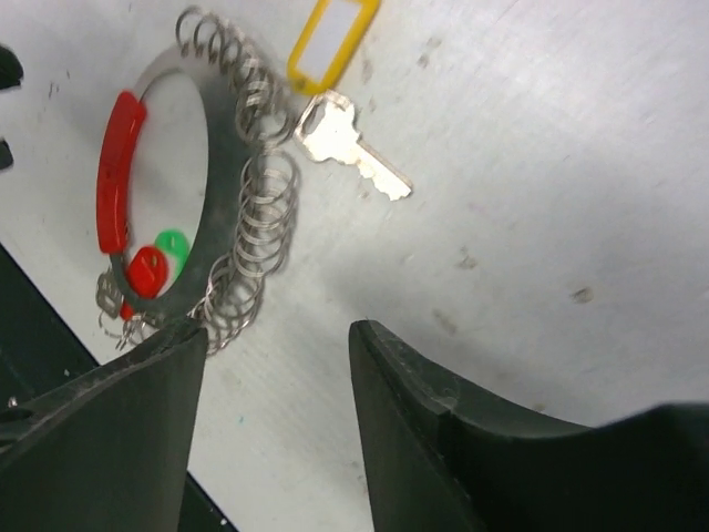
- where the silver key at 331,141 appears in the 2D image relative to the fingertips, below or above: Above.
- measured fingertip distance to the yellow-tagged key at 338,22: 11.4cm.
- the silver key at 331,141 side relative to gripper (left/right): Right.
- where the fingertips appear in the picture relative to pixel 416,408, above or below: Above.
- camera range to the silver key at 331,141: 18.5cm.
